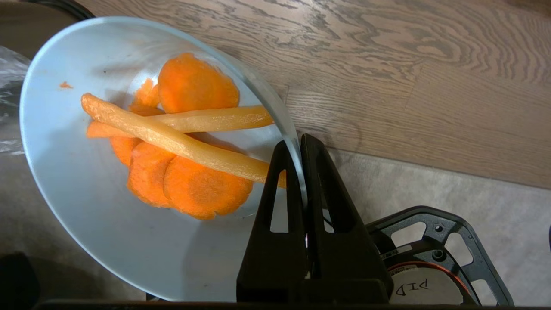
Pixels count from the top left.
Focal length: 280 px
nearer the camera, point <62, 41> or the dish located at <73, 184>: point <62, 41>
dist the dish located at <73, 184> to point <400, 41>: 70.3 cm
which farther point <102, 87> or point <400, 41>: point <400, 41>
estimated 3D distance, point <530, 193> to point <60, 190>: 115.9 cm
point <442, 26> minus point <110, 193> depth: 46.9 cm
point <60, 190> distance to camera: 14.7 cm
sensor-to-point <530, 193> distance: 85.8 cm
